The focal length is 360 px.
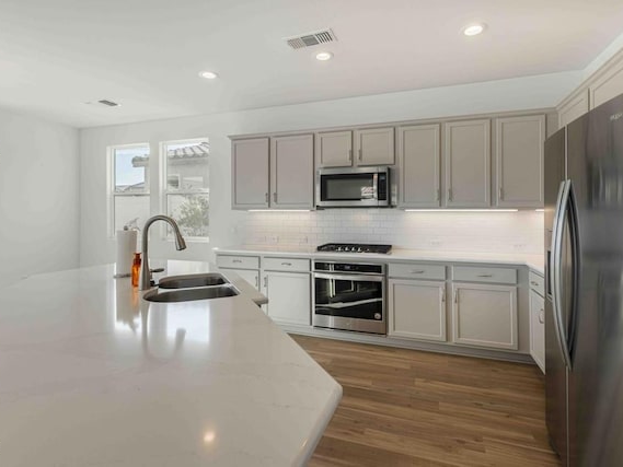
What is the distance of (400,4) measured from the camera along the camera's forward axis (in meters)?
2.38

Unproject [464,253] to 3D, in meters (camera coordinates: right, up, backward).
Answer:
(1.57, -0.20, -3.78)

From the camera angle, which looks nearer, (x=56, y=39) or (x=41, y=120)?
(x=56, y=39)

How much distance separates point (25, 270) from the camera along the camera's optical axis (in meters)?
4.91

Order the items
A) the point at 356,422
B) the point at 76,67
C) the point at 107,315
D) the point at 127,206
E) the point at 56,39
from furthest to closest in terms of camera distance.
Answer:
the point at 127,206 → the point at 76,67 → the point at 56,39 → the point at 356,422 → the point at 107,315

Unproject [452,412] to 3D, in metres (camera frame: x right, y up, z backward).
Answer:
(0.95, -1.21, -2.48)

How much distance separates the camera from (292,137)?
13.7 ft

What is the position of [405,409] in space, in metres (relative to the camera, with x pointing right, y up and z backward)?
(0.65, -1.22, -2.51)

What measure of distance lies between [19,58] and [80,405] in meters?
3.70

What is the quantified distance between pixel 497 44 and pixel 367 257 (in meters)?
2.11

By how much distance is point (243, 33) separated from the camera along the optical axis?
2.73 metres

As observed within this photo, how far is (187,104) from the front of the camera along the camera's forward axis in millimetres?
4494

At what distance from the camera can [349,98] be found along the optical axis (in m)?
4.29

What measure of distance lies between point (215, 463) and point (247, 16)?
2.72 m

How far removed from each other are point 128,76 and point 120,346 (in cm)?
337

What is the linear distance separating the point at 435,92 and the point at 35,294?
3.97 m

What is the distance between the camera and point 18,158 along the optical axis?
4.75 m

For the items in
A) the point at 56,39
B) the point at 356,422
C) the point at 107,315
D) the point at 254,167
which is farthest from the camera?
the point at 254,167

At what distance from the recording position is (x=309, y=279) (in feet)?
12.8

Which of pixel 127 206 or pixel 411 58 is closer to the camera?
pixel 411 58

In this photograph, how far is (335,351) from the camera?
3.57 meters

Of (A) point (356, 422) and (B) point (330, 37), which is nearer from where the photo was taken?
(A) point (356, 422)

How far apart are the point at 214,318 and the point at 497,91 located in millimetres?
3786
